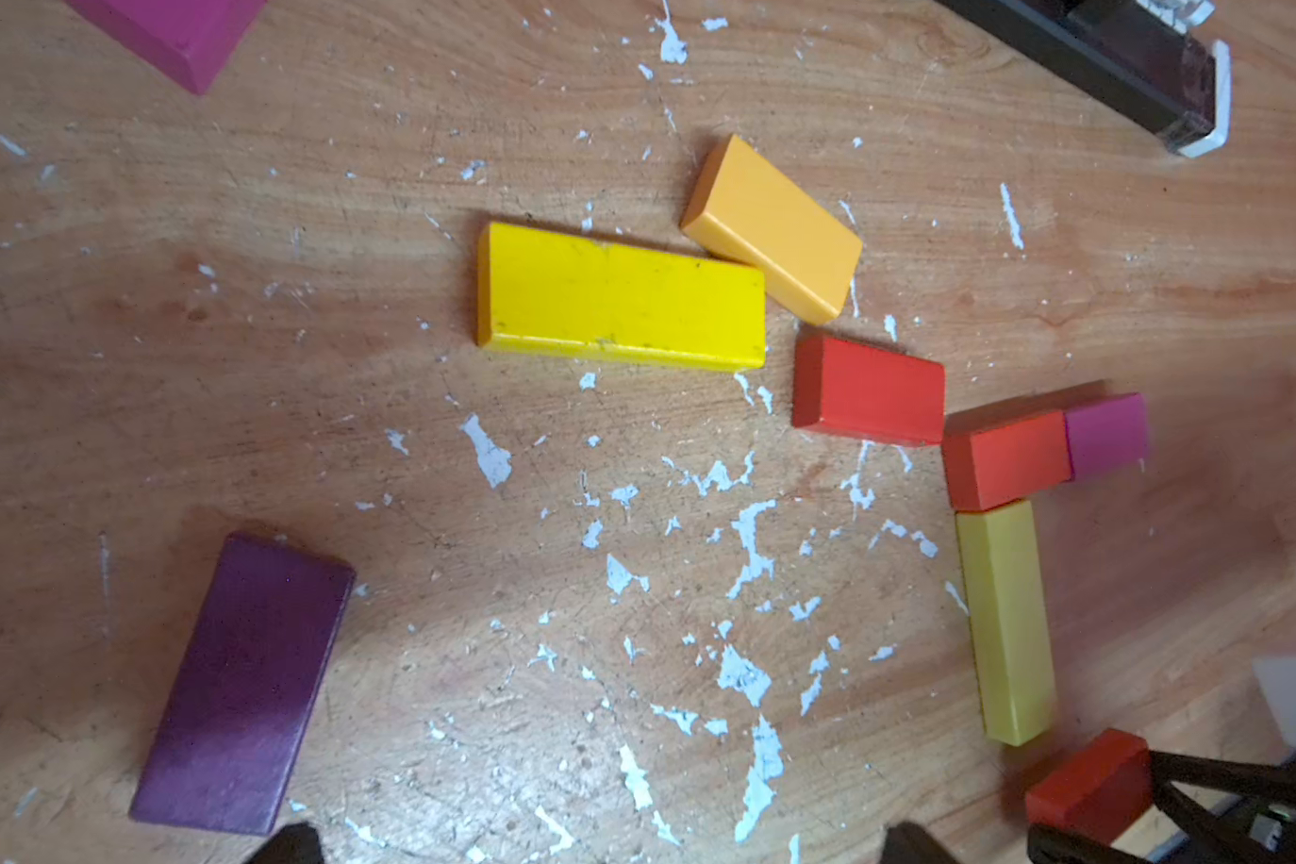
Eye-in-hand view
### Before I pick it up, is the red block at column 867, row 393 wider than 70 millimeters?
no

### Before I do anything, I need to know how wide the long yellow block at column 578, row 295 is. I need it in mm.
30

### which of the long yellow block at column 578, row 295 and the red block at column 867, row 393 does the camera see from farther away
red block

